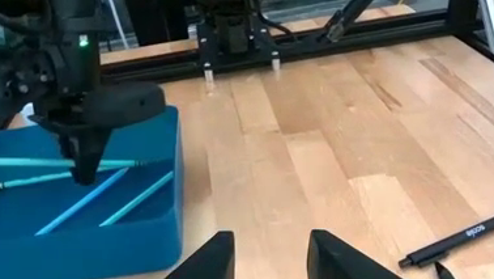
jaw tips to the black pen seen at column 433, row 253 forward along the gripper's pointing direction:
205 millimetres.
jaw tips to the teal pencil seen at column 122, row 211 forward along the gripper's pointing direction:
297 millimetres.
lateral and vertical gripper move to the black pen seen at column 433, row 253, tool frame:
153 millimetres to the right, then 122 millimetres down.
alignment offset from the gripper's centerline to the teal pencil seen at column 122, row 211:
124 millimetres to the left, then 128 millimetres down.
